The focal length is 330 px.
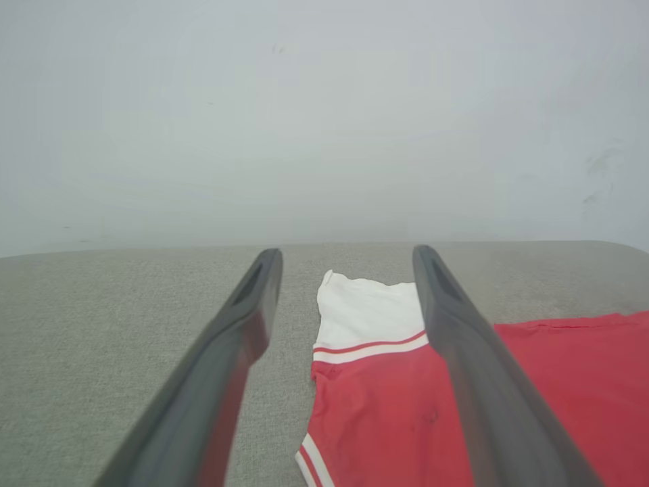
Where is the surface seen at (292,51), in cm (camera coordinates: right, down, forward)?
(-5.1, -31.0, 52.6)

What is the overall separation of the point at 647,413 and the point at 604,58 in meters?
0.664

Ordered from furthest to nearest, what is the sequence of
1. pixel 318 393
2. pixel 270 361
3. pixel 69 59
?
pixel 69 59 > pixel 270 361 > pixel 318 393

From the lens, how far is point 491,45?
21.26 inches

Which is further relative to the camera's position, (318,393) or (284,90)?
(284,90)

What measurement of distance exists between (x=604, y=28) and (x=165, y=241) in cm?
94.1

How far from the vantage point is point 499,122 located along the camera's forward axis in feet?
2.015

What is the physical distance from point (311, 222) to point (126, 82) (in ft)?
1.254

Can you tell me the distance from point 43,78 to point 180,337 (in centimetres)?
49.2

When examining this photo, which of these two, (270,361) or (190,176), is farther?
(190,176)

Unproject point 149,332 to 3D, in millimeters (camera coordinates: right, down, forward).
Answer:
(-158, 81, 320)

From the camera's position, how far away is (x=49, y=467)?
21.9 cm

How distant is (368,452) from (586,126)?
78.1cm

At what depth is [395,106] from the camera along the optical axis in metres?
0.582

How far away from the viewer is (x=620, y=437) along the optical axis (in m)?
0.230

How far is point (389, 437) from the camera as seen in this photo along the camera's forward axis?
9.11 inches

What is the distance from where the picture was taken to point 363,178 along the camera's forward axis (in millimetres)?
651

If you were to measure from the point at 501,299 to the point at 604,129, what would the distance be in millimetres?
581

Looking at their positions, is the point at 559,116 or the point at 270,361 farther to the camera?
the point at 559,116

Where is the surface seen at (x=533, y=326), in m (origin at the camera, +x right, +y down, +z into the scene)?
(0.224, 0.089, 0.331)

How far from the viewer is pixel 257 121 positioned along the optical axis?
57.9 cm

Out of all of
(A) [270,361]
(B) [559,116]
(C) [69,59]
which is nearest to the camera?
(A) [270,361]

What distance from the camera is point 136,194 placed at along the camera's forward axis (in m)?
0.631
